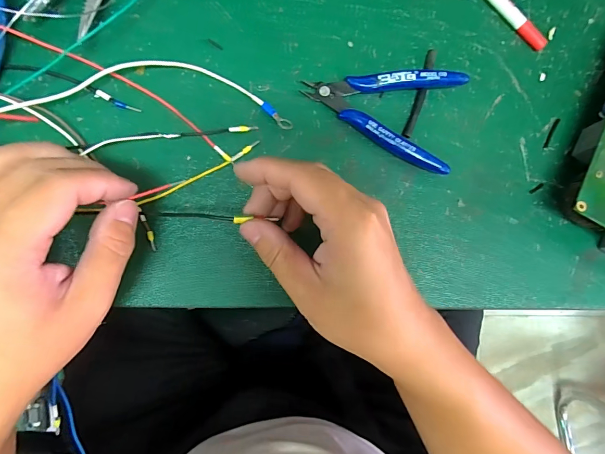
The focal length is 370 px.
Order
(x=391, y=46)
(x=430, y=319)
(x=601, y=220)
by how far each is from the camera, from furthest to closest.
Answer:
(x=391, y=46) → (x=601, y=220) → (x=430, y=319)

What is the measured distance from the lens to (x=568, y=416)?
1083 millimetres

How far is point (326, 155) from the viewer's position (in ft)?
0.910

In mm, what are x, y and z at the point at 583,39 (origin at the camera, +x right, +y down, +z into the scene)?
(241, -160, 315)

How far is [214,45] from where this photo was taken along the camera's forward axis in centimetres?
27.8

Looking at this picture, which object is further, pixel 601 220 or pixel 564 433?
pixel 564 433

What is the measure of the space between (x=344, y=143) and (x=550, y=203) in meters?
0.174

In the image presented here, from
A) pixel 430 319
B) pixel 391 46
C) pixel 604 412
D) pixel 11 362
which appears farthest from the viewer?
pixel 604 412

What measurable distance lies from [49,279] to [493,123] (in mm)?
320

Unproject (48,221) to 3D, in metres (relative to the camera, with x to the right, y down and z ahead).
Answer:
(-0.114, -0.003, 0.164)

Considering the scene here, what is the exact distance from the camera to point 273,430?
36.2 centimetres

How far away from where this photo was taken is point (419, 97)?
0.944 feet

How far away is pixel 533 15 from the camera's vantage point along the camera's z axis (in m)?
0.312

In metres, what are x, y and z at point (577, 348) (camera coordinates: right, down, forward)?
(0.840, 0.370, 1.123)

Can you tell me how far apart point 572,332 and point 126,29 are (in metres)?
1.354

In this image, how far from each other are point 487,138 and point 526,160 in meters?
0.036

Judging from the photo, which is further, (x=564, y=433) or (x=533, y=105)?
(x=564, y=433)

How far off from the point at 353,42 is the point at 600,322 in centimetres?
126.8

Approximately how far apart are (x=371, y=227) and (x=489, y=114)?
0.183 meters

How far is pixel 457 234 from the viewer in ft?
0.930

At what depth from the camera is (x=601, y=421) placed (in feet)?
3.457

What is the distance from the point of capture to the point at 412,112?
0.942ft

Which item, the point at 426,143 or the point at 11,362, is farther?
the point at 426,143
